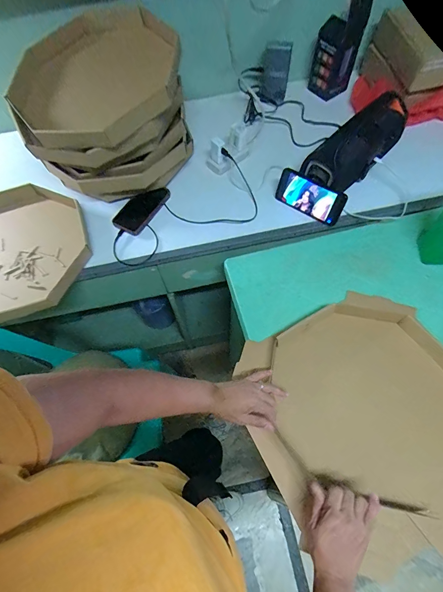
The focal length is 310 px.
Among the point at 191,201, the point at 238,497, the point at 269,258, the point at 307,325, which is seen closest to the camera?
the point at 307,325

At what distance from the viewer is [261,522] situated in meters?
1.05

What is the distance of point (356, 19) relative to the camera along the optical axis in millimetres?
840

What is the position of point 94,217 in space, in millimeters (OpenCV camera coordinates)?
(-313, -187, 784)

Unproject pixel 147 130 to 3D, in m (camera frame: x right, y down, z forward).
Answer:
(-0.156, -0.342, 0.696)

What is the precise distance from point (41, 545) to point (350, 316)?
0.64 m

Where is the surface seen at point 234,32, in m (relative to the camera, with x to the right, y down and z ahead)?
(0.031, -0.654, 0.862)

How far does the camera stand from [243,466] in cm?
115.7

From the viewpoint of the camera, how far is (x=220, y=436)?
1166 mm

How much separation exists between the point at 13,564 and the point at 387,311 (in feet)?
2.28

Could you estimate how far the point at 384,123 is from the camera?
761 millimetres

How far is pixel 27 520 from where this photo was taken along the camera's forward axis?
0.516ft

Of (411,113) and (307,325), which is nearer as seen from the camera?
(307,325)

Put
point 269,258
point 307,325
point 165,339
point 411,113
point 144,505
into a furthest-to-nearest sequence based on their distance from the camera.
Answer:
point 165,339
point 411,113
point 269,258
point 307,325
point 144,505

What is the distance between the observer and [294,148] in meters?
0.90

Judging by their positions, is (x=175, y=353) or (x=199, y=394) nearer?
(x=199, y=394)

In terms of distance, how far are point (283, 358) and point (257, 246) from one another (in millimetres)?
294

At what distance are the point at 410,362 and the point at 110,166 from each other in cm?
76.6

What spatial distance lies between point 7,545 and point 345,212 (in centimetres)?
82.6

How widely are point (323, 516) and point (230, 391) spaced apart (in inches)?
8.96

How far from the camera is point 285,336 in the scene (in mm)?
647

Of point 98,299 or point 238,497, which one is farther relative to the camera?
point 238,497

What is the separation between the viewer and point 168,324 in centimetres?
131.6
